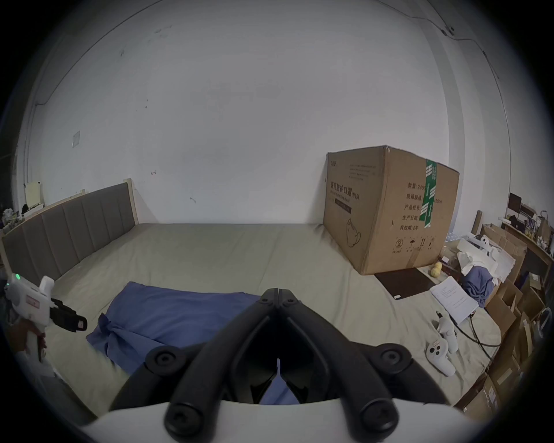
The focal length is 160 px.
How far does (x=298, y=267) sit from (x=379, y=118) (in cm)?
119.7

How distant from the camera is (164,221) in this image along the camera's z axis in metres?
1.111

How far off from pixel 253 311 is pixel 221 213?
111.0 centimetres

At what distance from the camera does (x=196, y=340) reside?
0.303 m

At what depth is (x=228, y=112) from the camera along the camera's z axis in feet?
2.918

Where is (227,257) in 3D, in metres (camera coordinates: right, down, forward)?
(-0.218, 0.159, 0.696)

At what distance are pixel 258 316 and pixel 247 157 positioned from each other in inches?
41.39

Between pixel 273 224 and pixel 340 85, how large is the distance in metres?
1.109

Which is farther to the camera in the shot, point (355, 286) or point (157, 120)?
point (157, 120)

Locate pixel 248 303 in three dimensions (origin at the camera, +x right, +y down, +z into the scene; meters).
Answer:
(-0.080, 0.230, 0.422)

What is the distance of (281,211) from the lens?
1137mm

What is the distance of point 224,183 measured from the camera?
3.440ft

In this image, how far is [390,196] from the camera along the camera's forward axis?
477 millimetres

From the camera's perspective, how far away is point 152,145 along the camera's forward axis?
0.909 m

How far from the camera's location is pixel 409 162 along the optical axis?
17.10 inches

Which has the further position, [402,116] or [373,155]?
[402,116]

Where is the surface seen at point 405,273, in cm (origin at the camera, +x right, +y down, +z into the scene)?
(57.3, 22.9, 56.2)

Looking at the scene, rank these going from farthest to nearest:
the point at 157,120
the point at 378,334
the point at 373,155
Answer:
the point at 157,120
the point at 373,155
the point at 378,334

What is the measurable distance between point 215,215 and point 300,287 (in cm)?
83.0

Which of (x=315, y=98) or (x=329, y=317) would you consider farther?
(x=315, y=98)

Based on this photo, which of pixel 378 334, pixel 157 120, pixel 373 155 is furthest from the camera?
pixel 157 120

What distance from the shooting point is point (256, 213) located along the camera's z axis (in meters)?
1.131

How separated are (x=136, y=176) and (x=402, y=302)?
177.2 cm
